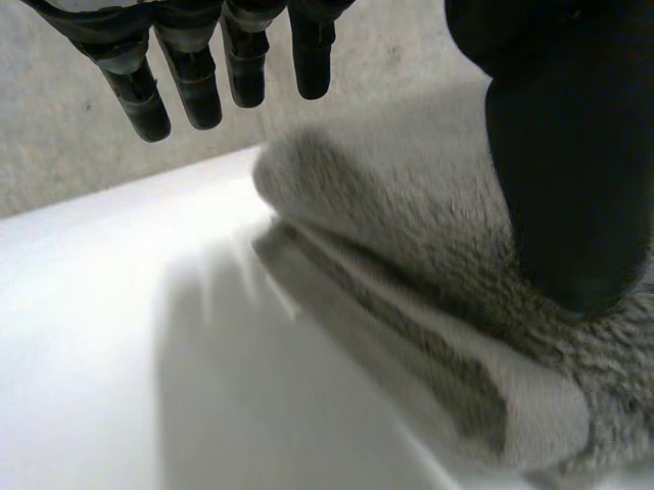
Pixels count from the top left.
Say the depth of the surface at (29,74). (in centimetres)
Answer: About 45.1cm
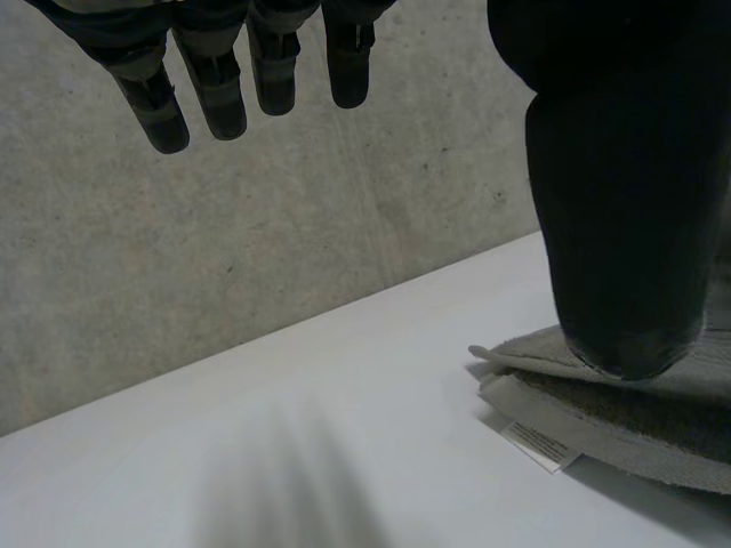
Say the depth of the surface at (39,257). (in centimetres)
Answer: About 50.9cm
